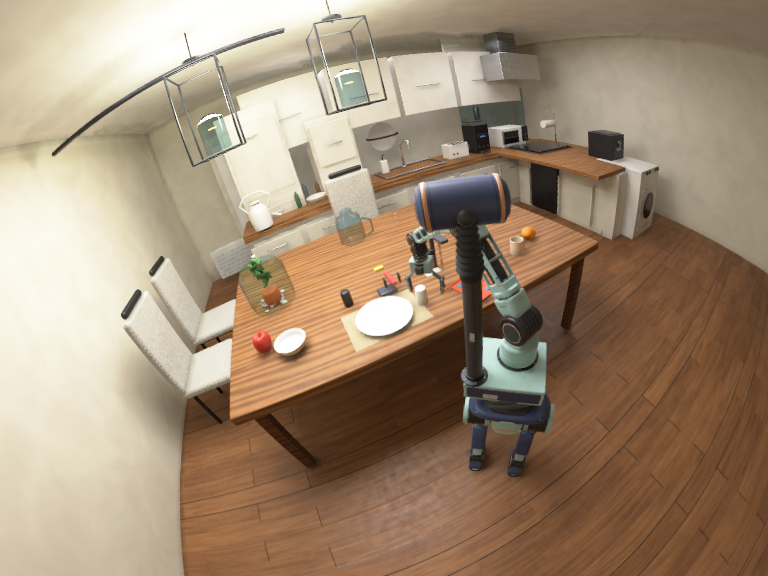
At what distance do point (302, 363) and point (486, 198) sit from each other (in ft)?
3.77

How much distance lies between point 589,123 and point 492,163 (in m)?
2.20

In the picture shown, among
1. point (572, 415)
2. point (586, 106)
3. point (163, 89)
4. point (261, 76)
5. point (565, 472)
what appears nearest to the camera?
point (565, 472)

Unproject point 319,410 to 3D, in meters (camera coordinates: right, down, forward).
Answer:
(-0.483, 0.916, 2.040)

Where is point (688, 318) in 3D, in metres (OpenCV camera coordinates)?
(2.780, 0.278, 1.645)

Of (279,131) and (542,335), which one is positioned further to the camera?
(279,131)

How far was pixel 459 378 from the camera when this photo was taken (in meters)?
2.01

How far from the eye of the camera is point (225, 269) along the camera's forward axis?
394.9 cm

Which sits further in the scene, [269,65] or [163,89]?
[269,65]

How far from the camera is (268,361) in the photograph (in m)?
1.43

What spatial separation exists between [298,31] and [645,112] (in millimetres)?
4661

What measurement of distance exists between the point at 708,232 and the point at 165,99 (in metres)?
7.12

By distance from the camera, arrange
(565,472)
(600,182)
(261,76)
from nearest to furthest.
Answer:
(565,472), (600,182), (261,76)

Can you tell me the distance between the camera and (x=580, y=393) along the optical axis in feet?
5.25

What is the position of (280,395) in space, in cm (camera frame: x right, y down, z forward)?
(-47.0, 48.9, 122.3)

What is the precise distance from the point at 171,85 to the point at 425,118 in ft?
13.10

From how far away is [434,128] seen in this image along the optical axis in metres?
4.67

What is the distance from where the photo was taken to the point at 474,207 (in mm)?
575

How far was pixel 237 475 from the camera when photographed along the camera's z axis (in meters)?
1.64

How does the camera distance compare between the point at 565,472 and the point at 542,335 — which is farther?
the point at 542,335

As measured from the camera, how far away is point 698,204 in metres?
2.33

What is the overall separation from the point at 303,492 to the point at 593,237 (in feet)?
13.05

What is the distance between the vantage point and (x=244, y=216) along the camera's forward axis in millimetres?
3709
